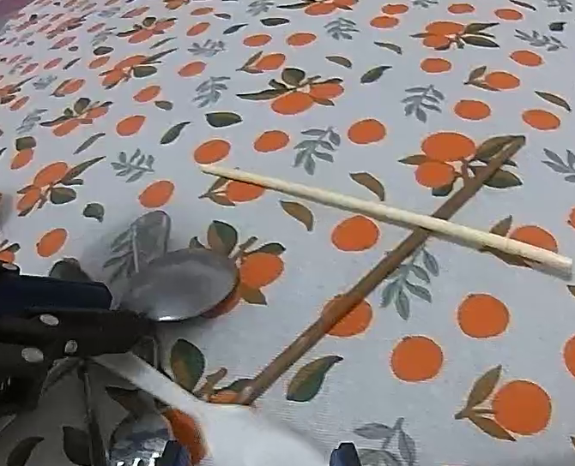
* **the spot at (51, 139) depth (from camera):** 0.362 m
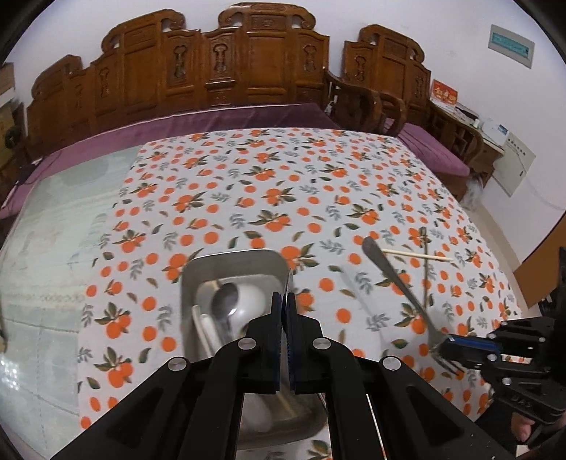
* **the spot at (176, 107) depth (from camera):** 0.988 m
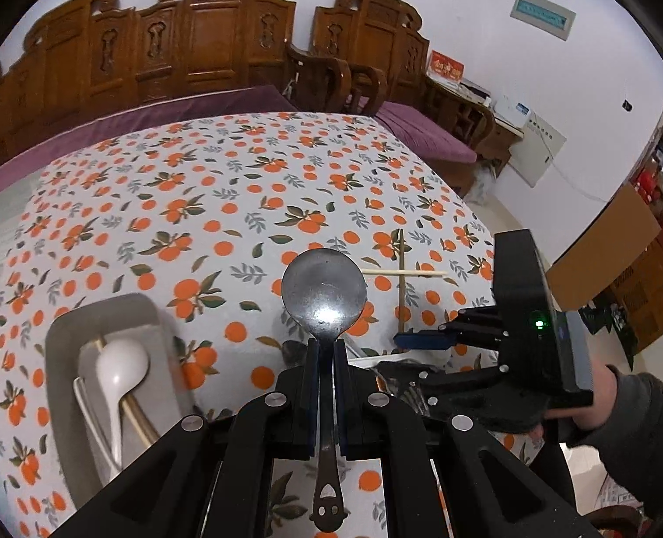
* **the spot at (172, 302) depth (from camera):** 0.231 m
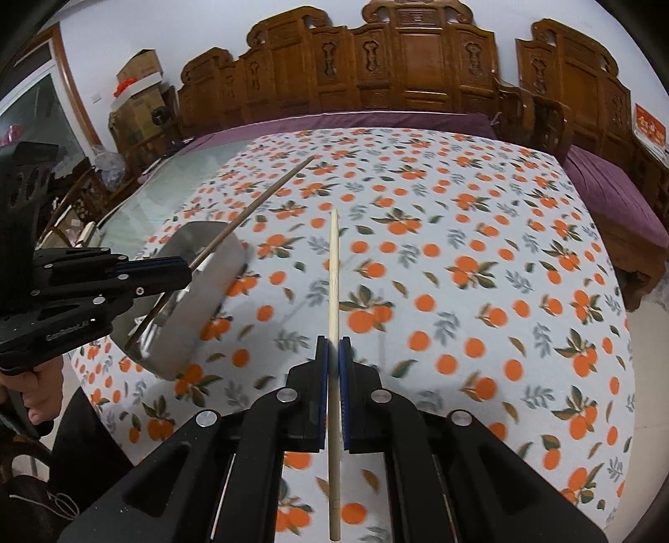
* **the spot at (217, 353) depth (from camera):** 0.255 m
